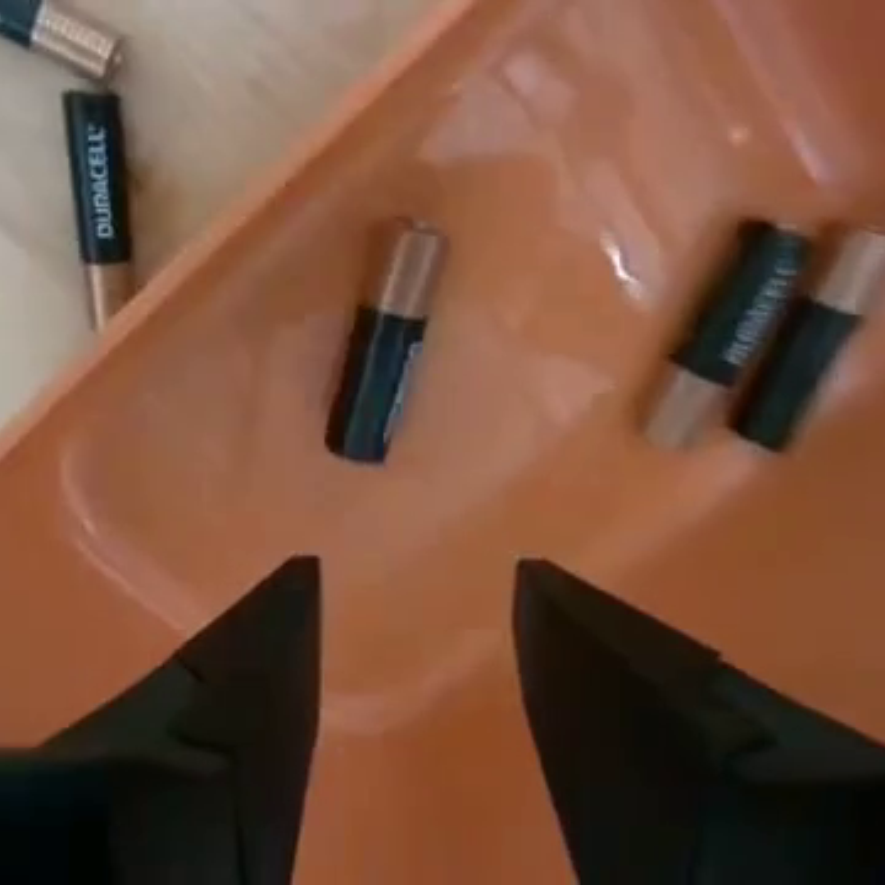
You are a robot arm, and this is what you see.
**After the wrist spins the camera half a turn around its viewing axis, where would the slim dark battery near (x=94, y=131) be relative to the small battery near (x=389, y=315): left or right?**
Right.

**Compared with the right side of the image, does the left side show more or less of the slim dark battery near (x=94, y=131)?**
More.

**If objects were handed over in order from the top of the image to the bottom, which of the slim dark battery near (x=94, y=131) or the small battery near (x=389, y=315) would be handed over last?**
The small battery.

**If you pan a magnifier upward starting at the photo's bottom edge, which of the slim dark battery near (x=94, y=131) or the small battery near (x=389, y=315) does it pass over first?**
The small battery.

